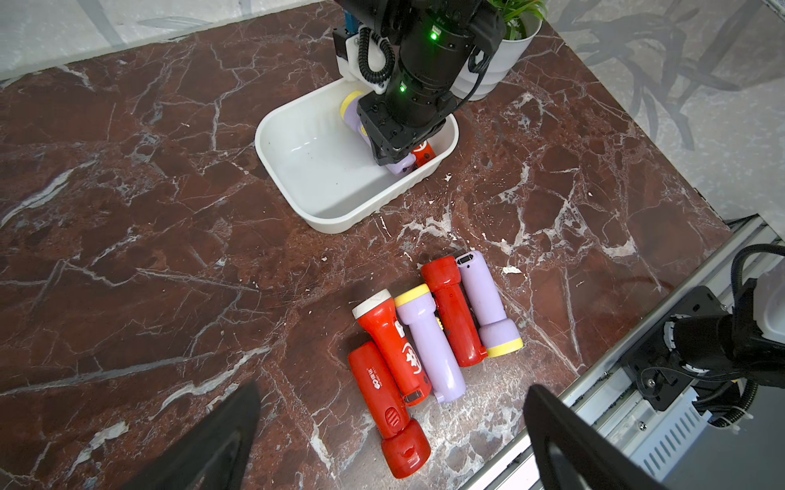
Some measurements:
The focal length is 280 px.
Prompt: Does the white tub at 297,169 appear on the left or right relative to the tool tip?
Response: Left, no doubt.

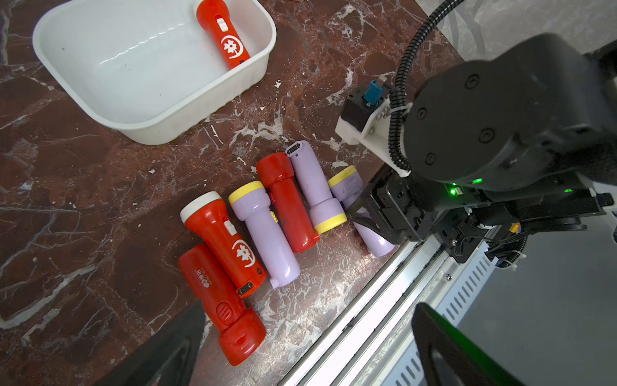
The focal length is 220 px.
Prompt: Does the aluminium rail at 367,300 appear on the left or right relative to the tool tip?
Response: Right, no doubt.

